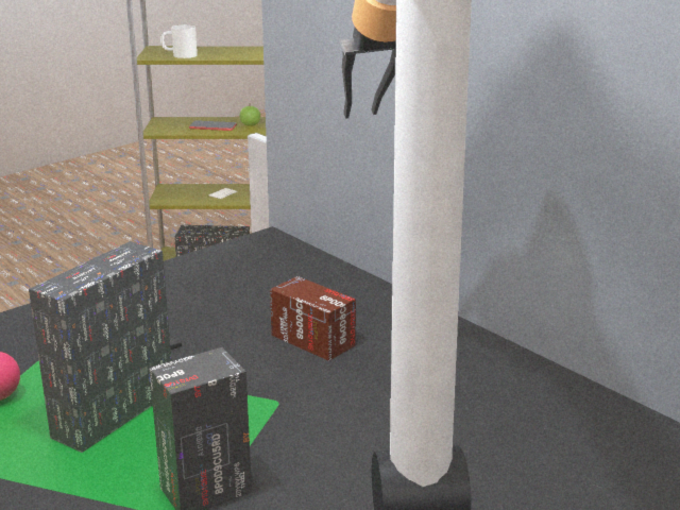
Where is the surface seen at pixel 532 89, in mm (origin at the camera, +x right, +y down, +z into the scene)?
(260, -223, 1321)

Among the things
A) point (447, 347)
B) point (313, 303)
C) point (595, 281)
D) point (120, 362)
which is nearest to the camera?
point (447, 347)

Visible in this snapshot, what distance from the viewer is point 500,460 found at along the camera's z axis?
3.970ft

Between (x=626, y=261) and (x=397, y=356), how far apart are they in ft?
1.642

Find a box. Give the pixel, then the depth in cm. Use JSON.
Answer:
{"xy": [101, 342], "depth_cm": 120.8}

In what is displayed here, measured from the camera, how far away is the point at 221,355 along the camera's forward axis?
111.6cm

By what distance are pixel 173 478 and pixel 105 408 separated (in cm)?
18.7

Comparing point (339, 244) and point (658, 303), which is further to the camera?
point (339, 244)

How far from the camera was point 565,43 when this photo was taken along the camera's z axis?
1260 mm

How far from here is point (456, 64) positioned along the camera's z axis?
2.623 feet

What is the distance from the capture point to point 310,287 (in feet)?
4.822

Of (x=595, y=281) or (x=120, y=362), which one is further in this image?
(x=595, y=281)

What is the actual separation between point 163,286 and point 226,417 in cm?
25.7

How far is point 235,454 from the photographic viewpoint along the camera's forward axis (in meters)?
1.119

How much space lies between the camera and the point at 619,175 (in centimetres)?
125.2

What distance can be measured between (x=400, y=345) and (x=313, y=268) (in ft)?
2.718

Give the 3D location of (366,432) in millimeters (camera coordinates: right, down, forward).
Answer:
(34, 230, 1264)

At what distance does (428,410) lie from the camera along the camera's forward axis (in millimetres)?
912
